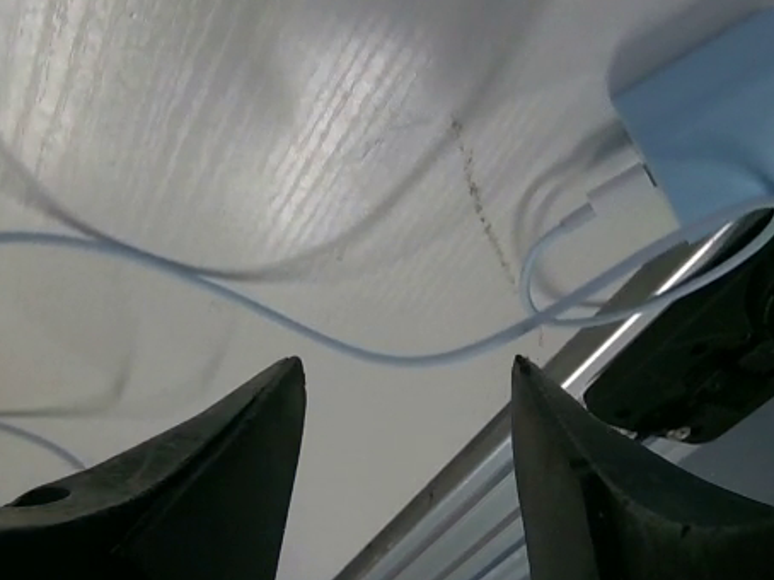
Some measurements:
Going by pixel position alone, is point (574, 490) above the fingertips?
no
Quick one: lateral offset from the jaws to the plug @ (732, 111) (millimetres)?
right by 74
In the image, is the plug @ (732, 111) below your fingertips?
no
